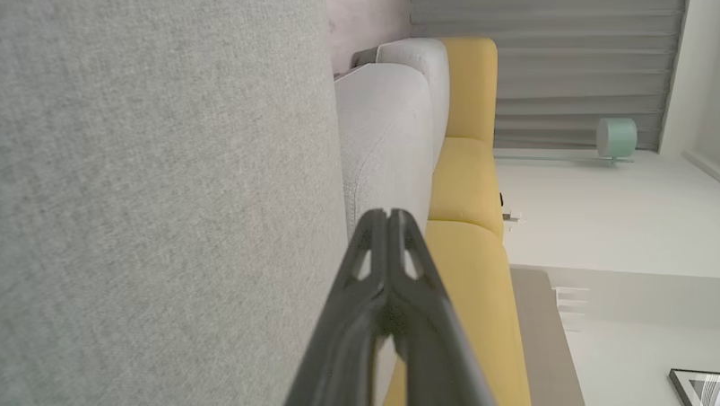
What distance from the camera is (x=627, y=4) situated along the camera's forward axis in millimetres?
3036

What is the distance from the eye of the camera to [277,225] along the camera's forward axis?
0.837 ft

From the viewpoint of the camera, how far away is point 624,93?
3.284 metres

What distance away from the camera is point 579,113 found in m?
3.416

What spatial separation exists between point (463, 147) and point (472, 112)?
309 mm

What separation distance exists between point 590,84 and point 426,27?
54.16 inches

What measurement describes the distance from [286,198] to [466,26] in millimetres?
3471

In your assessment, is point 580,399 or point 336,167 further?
point 580,399

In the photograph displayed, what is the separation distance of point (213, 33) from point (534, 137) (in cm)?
374.4

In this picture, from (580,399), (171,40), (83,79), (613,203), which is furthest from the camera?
(613,203)

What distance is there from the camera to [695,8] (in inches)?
114.05

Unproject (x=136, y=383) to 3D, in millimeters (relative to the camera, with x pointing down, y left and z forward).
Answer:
(63, 77, 156)

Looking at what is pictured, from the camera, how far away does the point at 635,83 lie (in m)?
3.236

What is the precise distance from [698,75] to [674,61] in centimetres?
19.8

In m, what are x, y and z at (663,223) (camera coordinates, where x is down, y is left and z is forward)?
(0.111, -1.652, 2.277)

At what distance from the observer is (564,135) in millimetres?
3513

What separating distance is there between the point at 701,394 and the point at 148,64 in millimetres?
2084

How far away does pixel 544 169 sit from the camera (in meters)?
3.160

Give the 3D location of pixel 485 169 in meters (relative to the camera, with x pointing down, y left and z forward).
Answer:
(-0.181, -0.671, 2.300)

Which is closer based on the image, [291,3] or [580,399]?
[291,3]

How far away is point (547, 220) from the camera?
2.388 m

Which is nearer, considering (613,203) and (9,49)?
(9,49)

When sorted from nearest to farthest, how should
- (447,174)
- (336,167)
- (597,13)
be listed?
(336,167), (447,174), (597,13)
